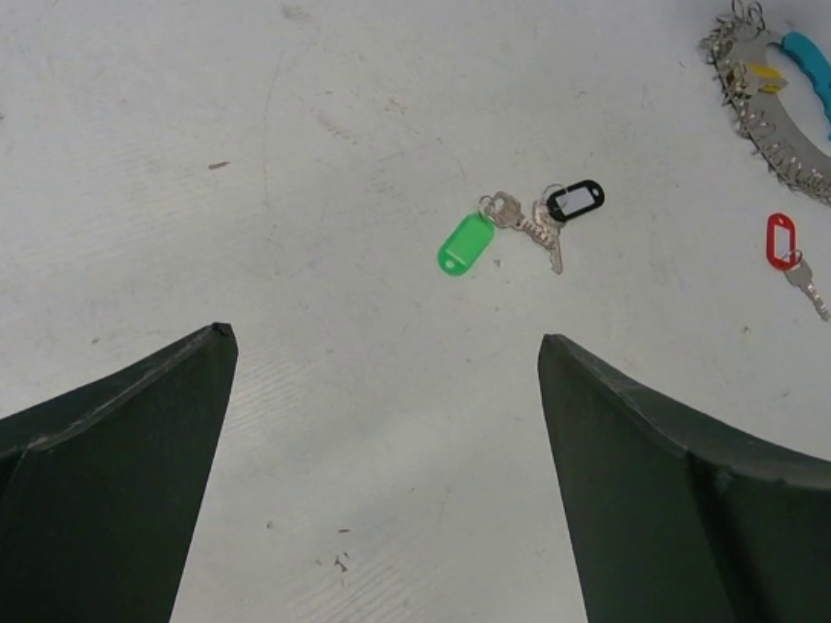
Query: If the green-tagged key at <473, 233> and the red-tagged key at <782, 251> traded places in a tray, with the green-tagged key at <473, 233> moving to where the red-tagged key at <782, 251> is, which way in the image would the green-tagged key at <473, 233> move, left or right?
Result: right
Query: If this image were mirrored left-to-right, would the green-tagged key at <473, 233> then be to the left or right of the red-tagged key at <782, 251>?
Result: right
Query: If the black-tagged key at <568, 202> slid sideways at a constant speed, which way, right or left, would get it out of the photo sooner?
Result: right
